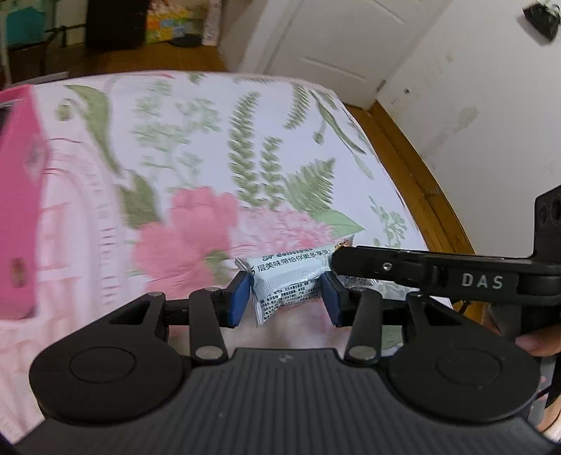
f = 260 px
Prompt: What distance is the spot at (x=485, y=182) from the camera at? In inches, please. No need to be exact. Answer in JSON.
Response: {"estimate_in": 44}

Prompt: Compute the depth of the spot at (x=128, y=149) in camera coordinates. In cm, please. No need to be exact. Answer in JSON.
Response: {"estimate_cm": 28}

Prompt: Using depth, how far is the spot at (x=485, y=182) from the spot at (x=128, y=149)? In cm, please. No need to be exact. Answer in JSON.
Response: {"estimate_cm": 154}

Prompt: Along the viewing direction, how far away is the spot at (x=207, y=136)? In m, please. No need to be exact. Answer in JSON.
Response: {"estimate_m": 0.34}

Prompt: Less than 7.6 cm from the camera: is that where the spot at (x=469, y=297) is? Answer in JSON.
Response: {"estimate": false}

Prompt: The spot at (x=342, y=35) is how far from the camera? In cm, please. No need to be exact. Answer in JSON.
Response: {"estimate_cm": 113}

